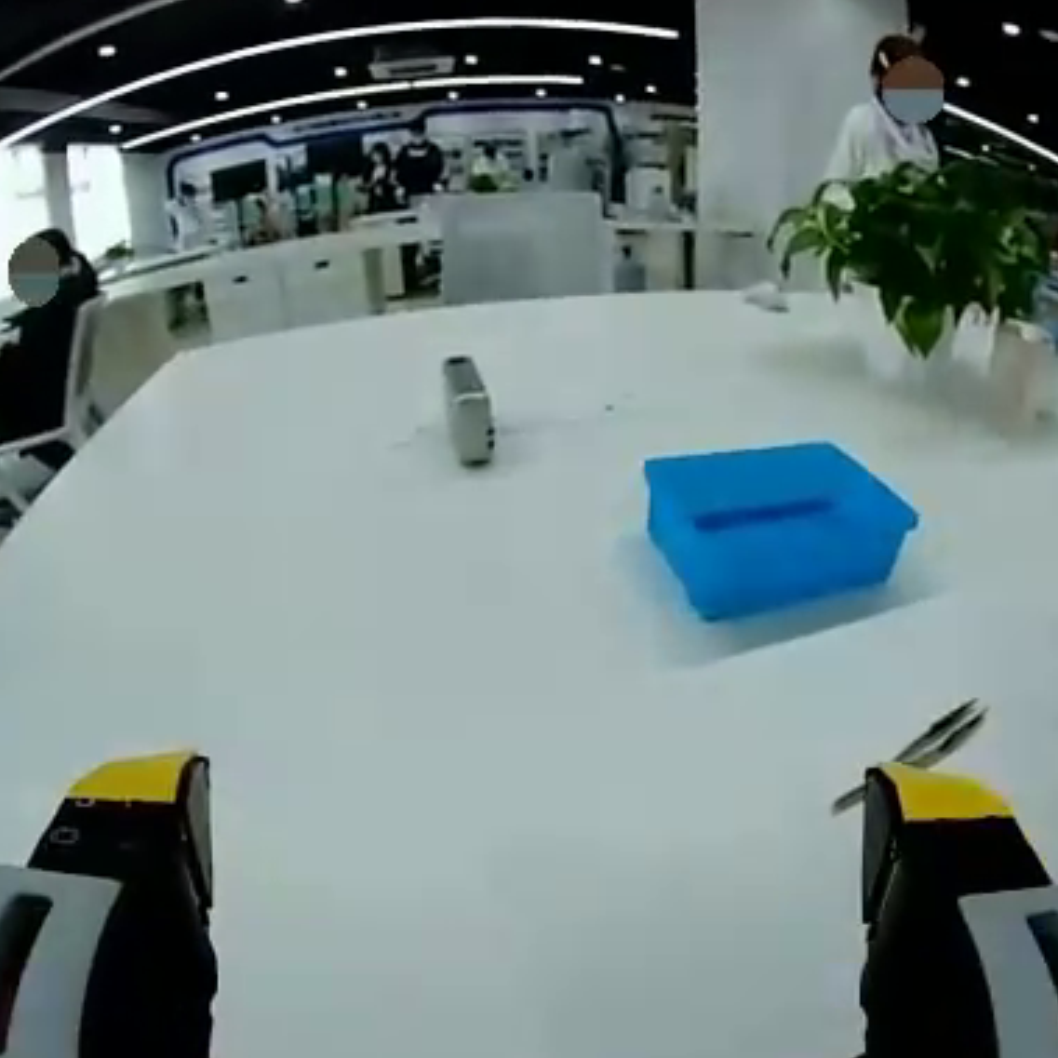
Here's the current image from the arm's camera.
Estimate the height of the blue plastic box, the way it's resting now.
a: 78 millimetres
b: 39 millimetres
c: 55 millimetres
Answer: c: 55 millimetres
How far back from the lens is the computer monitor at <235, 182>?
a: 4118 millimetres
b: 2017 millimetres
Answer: a: 4118 millimetres
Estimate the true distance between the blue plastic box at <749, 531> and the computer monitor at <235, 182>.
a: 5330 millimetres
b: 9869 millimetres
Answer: a: 5330 millimetres
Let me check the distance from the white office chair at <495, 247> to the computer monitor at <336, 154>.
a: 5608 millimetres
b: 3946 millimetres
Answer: b: 3946 millimetres
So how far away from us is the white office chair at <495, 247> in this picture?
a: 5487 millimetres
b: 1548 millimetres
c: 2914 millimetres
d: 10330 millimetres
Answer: b: 1548 millimetres
